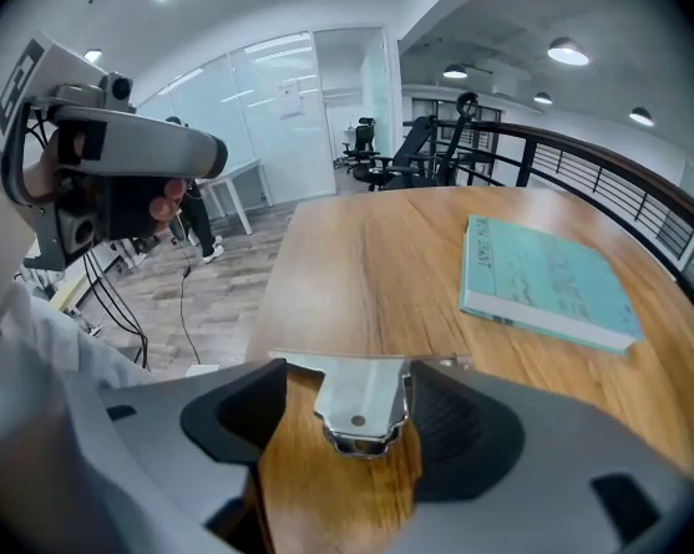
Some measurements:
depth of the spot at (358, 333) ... 17.8 centimeters
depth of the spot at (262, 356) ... 16.7 centimeters
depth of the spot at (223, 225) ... 235.0 centimeters
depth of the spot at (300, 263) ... 26.8 centimeters
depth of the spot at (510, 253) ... 18.4 centimeters
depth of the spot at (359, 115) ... 341.1 centimeters
